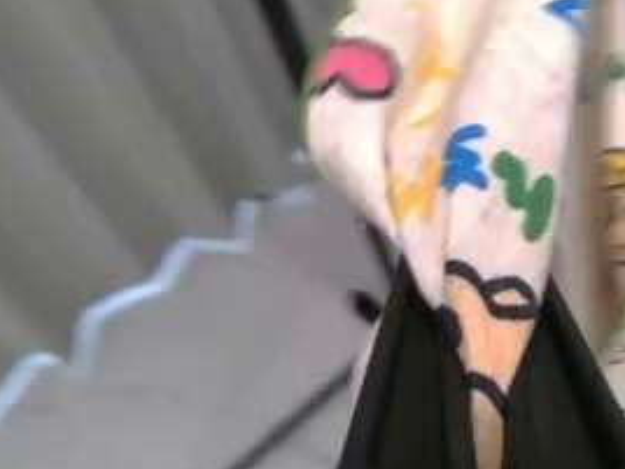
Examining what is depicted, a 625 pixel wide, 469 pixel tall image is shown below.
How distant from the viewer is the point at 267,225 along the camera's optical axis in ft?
5.483

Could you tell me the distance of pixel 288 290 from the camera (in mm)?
1513

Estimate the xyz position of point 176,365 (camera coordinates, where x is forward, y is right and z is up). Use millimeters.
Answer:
(1475, -255, -251)

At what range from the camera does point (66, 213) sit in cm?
147.5

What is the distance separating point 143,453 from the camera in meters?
1.355

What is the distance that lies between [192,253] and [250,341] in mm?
304

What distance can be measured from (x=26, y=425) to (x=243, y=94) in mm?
762

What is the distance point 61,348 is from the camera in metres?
1.566

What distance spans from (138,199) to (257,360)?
0.409 m

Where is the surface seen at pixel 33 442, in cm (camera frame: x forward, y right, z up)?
(146.1, -51.4, -39.0)

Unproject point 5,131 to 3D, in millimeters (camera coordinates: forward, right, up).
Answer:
(1351, -511, 171)

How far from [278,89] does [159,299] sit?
499 mm

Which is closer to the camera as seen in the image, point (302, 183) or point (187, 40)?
point (187, 40)

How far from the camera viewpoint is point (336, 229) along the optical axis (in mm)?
1588

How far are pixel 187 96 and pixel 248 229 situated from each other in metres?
0.325

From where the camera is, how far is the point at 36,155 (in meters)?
1.396

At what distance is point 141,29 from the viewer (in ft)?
4.555

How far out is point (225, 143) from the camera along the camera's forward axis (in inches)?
62.59

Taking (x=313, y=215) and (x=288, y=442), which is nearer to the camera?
(x=288, y=442)

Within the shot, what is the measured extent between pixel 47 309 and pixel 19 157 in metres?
0.313
